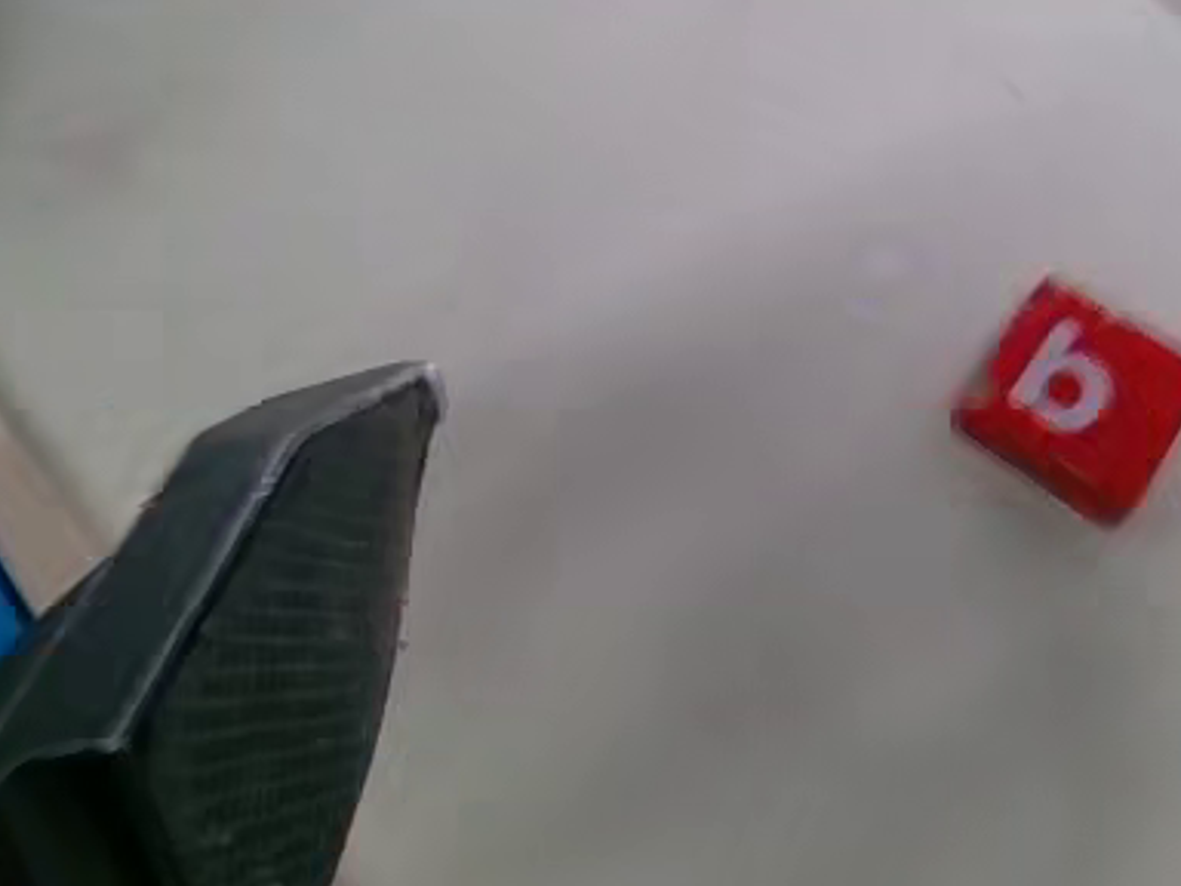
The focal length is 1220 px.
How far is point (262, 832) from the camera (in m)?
0.069
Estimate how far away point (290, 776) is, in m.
0.072
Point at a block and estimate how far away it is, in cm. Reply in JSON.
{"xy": [1077, 398], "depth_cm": 18.3}
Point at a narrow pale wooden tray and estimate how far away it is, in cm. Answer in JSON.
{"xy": [47, 552], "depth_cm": 15.8}
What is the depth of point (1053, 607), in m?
0.169
